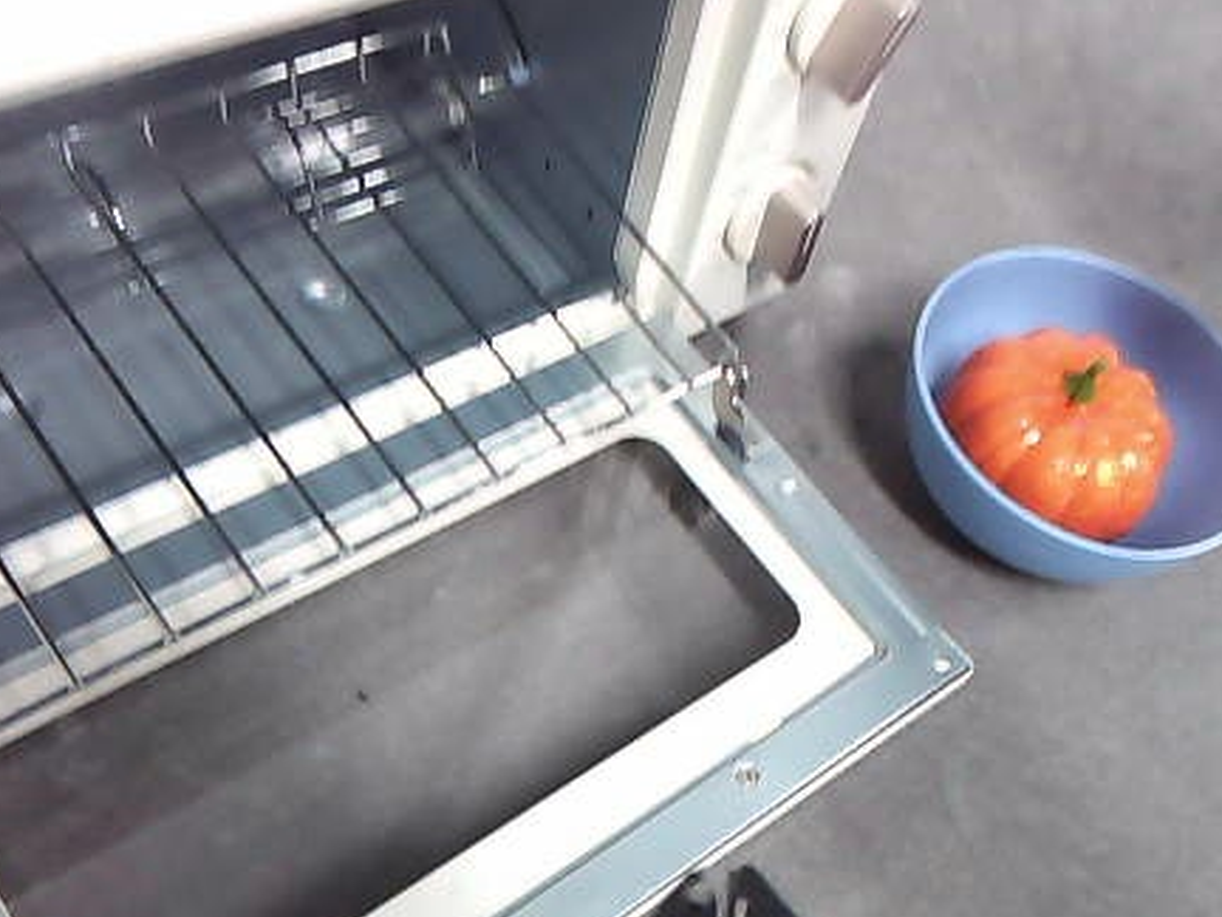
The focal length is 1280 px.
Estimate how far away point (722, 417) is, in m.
0.443
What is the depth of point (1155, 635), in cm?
47.8
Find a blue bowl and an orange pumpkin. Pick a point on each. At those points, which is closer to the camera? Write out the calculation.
Blue bowl: pixel (1019, 290), depth ≈ 49.4 cm
Orange pumpkin: pixel (1062, 423), depth ≈ 44.3 cm
Comparison: 44.3 < 49.4
Closer: orange pumpkin
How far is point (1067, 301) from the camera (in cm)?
50.2
